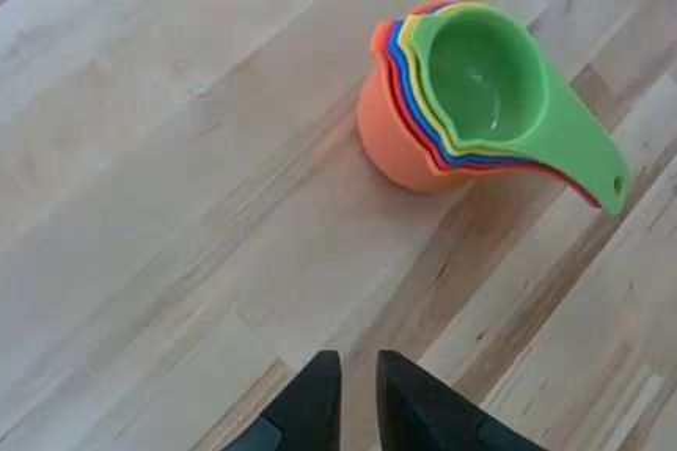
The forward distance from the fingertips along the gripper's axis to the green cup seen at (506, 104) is one hundred sixty-six millimetres.
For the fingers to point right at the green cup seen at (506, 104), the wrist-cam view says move up.
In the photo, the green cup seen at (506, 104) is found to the right of the gripper.
